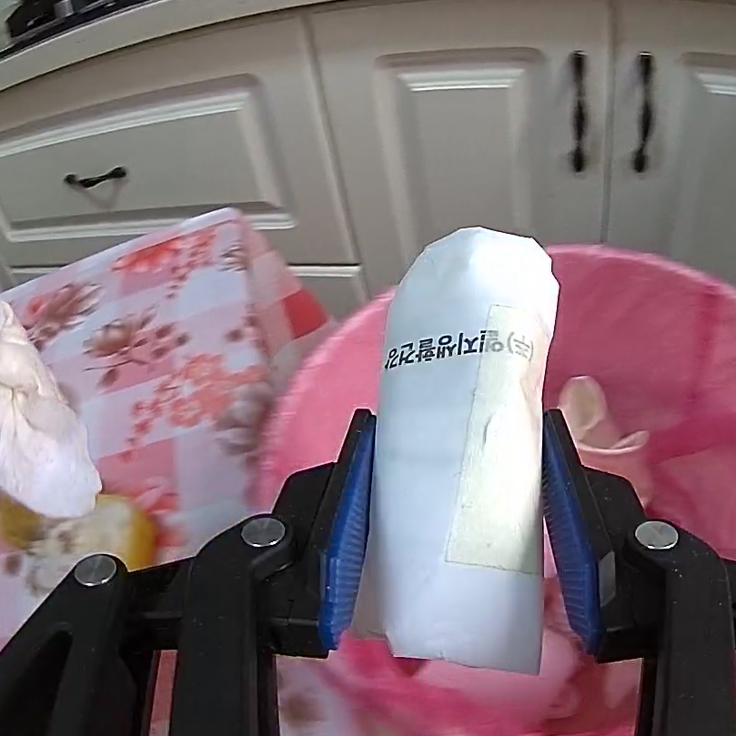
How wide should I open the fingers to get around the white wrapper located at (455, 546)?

Something like 1.3 inches.

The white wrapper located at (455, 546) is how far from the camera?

3.6 inches, roughly.

